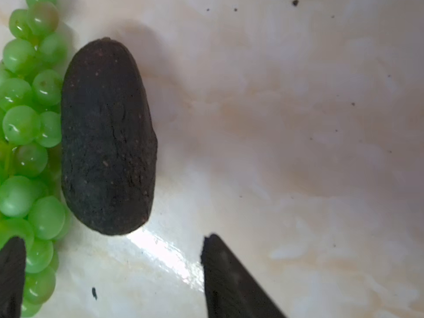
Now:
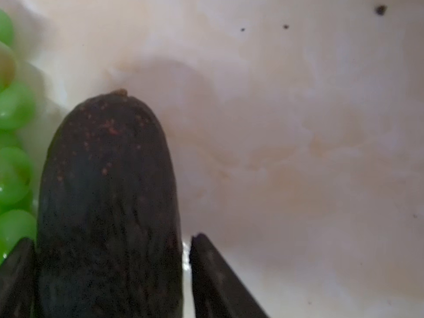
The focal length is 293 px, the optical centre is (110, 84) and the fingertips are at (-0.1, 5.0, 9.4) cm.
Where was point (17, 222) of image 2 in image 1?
[52, 118]
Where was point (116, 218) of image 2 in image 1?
[104, 105]
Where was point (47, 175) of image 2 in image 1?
[65, 84]
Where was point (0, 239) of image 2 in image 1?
[42, 123]
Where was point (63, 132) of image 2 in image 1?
[75, 58]
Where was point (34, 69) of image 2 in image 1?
[67, 27]
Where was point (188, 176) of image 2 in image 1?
[165, 105]
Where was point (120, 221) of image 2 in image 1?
[107, 107]
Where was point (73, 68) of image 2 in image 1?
[93, 28]
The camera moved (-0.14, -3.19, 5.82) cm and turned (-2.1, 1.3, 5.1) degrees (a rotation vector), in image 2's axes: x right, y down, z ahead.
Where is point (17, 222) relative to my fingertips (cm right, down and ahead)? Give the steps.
Match in image 1: (52, 118)
Lens distortion: small
Without the rotation = (52, 118) rotated by (2.1, -1.3, -5.1) degrees = (48, 113)
Disparity in y = 113 - 222 = -109 px
Pixels from centre = 113 - 84 = 29 px
Depth = (focal length * move down - pixels from centre * move ahead) / disparity = (293 * (-3.19) - 29 * 5.82) / (-109) = (-934.67 - 168.78) / (-109) = -1103.45 / (-109) = 10.1 cm
Right of the camera: about -3.2 cm
Down from the camera: about 4.5 cm
Offset = (right, down, depth) - fingertips = (-3.2, 4.5, 10.1) - (-0.1, 5.0, 9.4) = (-3.1, -0.5, 0.7) cm
Between the fingers? maybe
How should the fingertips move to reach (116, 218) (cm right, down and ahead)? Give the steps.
Match in image 1: (104, 105)
Lens distortion: small
Without the rotation = (104, 105) rotated by (2.1, -1.3, -5.1) degrees = (99, 95)
Disparity in y = 95 - 218 = -123 px
Pixels from centre = 95 - 84 = 11 px
Depth = (focal length * move down - pixels from centre * move ahead) / disparity = (293 * (-3.19) - 11 * 5.82) / (-123) = (-934.67 - 64.02) / (-123) = -998.69 / (-123) = 8.1 cm
Right of the camera: about 0.2 cm
Down from the camera: about 3.5 cm
Offset = (right, down, depth) - fingertips = (0.2, 3.5, 8.1) - (-0.1, 5.0, 9.4) = (0.3, -1.5, -1.3) cm
Between the fingers? no
